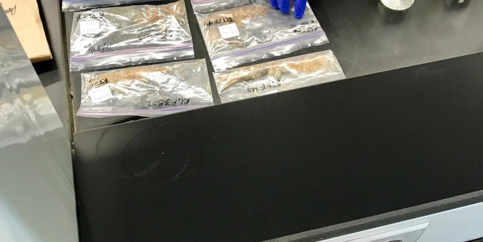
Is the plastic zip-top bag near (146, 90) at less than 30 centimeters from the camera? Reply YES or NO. NO
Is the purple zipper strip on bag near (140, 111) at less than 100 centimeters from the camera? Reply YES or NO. YES
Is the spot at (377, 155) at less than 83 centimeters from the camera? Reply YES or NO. YES
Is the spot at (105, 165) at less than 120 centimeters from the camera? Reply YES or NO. YES
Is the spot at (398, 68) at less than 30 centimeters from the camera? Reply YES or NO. NO
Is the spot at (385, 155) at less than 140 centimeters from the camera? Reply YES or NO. YES
